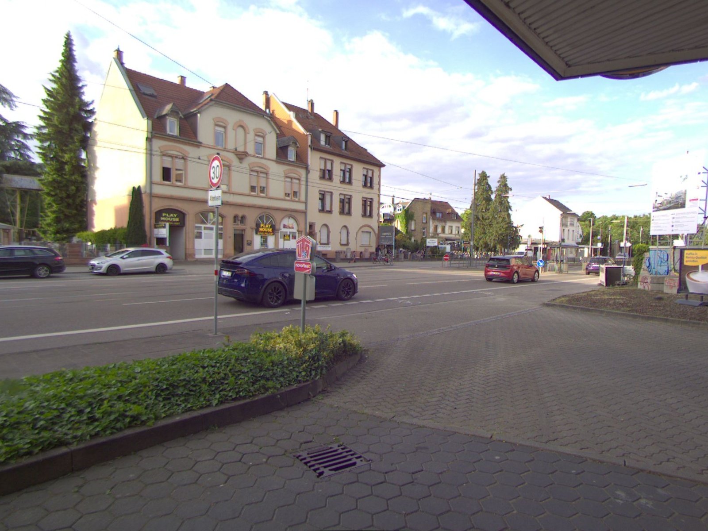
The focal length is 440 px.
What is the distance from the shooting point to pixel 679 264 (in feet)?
40.5

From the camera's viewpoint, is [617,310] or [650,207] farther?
[650,207]

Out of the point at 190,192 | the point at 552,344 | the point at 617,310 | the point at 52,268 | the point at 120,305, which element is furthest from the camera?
the point at 190,192

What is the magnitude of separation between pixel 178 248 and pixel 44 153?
50.7 ft

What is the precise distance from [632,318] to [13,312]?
1444 cm

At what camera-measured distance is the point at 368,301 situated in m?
14.3

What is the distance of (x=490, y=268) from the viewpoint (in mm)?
24213

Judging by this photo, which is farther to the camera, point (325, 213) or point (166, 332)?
point (325, 213)

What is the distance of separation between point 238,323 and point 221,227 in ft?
98.8

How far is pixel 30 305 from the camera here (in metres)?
11.1

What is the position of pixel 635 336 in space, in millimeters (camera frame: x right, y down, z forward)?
(5300, 1289, 8107)

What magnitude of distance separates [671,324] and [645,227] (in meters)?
12.1

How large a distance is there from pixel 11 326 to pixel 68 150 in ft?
120

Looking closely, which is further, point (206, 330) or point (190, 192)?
point (190, 192)

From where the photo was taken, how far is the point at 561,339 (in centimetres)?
810

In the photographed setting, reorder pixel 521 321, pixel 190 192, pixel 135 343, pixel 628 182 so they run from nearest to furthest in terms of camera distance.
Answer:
pixel 135 343, pixel 521 321, pixel 190 192, pixel 628 182

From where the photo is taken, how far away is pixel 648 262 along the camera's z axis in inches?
831

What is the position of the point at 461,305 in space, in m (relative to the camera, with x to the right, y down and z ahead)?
(3.27, 1.19, 13.22)

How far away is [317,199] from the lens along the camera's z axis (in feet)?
153

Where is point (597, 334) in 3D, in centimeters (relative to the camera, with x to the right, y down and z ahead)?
(473, 130, 840)

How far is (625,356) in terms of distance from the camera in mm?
6556

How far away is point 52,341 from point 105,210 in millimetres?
34266

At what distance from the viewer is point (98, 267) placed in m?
23.8
